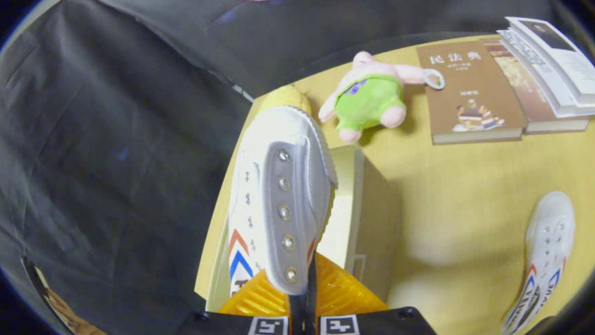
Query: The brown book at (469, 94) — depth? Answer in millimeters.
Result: 281mm
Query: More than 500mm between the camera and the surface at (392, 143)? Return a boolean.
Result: False
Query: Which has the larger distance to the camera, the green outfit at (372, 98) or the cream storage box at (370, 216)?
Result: The green outfit
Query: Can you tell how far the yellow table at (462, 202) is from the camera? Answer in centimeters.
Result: 26.4cm
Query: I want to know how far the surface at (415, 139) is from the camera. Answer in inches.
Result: 14.1in
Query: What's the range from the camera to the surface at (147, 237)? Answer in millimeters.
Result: 589mm
